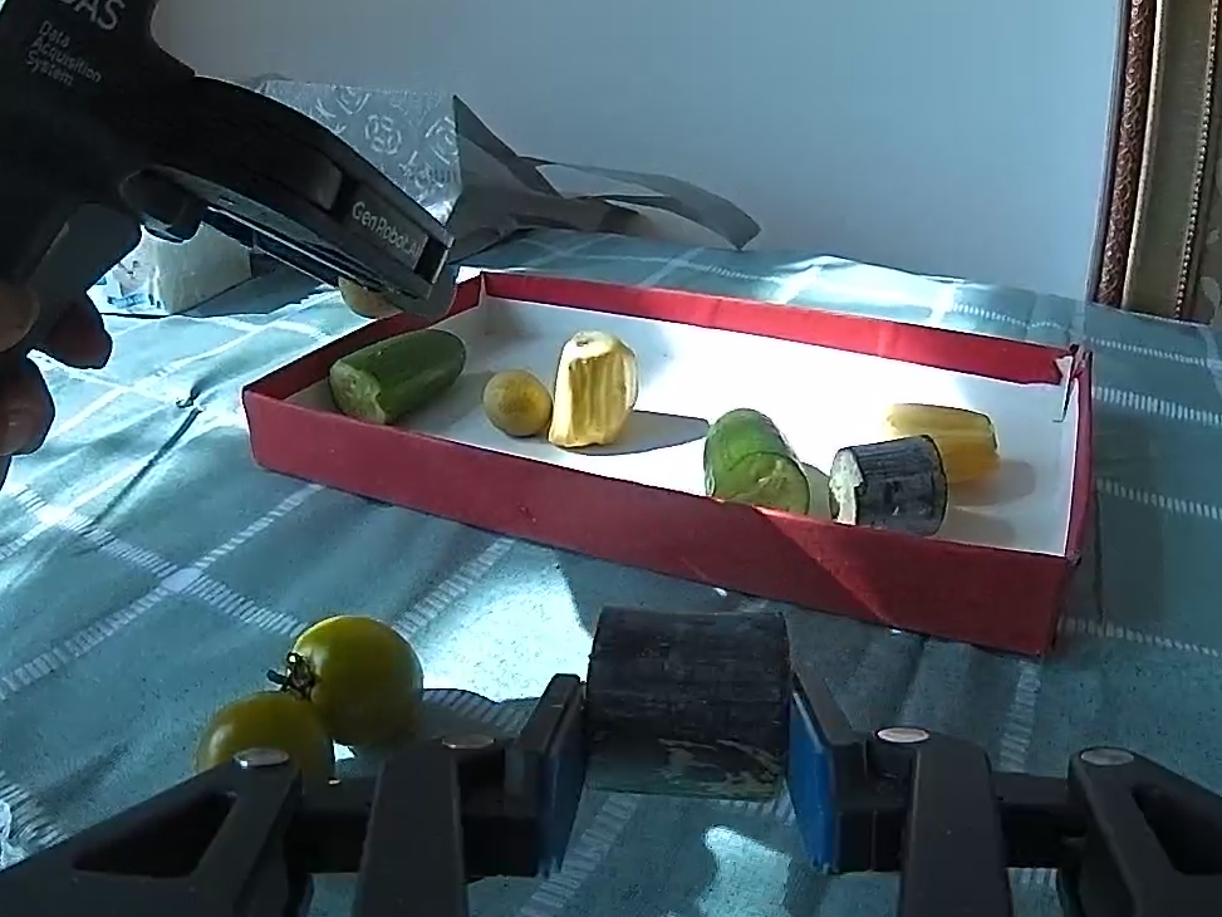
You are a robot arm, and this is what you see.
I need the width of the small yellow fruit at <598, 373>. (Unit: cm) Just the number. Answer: 3
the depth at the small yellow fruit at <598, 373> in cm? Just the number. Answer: 37
